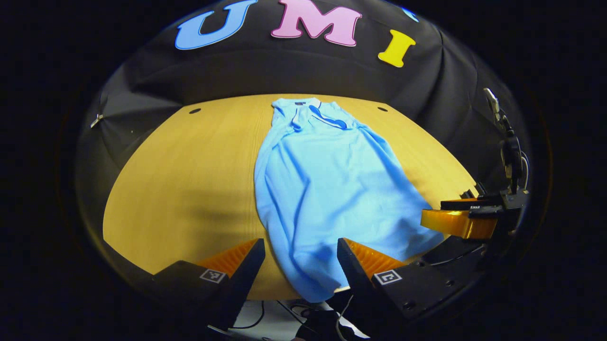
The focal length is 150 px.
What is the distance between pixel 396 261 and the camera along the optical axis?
81 mm

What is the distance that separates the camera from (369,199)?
22.1cm

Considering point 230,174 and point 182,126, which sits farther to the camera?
point 182,126

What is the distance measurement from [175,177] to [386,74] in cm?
92.5

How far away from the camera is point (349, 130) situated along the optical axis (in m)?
0.37

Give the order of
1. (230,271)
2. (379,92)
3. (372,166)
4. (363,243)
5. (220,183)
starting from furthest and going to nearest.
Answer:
(379,92)
(372,166)
(220,183)
(363,243)
(230,271)

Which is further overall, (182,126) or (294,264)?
(182,126)

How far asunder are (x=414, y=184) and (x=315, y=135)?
0.25m

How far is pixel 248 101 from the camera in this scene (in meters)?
0.51

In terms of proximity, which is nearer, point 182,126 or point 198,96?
point 182,126

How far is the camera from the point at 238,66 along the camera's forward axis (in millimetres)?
409

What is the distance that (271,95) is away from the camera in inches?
22.77

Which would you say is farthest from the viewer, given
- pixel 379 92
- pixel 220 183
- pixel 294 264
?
pixel 379 92

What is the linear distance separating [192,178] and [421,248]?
1.302ft

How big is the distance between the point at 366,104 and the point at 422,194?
0.56 meters

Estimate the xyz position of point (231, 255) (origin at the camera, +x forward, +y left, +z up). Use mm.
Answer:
(94, 59, -73)

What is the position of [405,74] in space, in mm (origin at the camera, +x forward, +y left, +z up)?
(512, -531, 607)

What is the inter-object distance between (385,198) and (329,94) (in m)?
0.64

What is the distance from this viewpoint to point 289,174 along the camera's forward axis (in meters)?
0.24

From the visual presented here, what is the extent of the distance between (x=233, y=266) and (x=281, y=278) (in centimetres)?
8.3

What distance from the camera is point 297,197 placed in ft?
0.70

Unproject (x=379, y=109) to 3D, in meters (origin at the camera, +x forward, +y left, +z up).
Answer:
(0.587, -0.331, 0.333)

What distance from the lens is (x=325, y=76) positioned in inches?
21.21
